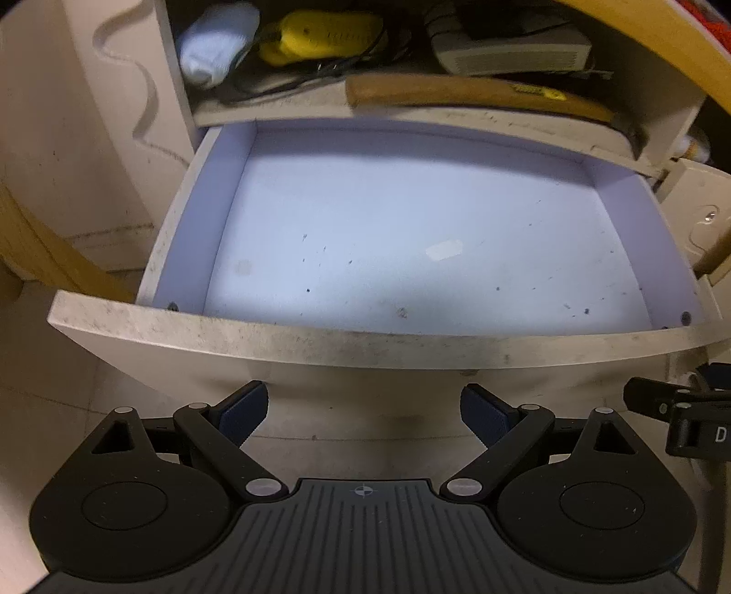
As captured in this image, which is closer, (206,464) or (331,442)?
(206,464)

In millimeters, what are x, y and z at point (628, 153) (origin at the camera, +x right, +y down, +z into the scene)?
(265, -154, 235)

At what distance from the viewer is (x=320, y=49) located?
20.4 centimetres

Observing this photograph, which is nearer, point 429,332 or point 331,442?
point 429,332

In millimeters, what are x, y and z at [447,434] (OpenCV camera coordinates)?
(77, 116, 290)

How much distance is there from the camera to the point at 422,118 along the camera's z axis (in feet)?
0.744

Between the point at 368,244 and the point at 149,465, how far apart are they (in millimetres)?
228

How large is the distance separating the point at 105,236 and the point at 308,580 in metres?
0.423

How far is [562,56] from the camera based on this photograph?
20.6 cm

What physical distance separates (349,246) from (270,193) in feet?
0.307

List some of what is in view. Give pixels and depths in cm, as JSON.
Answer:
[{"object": "drawer", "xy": [389, 338], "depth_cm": 12.5}, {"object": "white cloth", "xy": [214, 44], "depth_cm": 17.0}]

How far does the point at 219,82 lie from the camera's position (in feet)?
0.638

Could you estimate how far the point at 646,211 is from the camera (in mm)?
245

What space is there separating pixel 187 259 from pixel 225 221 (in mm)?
78

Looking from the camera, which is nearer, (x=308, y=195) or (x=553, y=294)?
(x=553, y=294)

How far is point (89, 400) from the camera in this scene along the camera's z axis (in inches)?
11.09

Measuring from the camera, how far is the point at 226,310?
231mm

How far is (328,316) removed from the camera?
0.768 feet
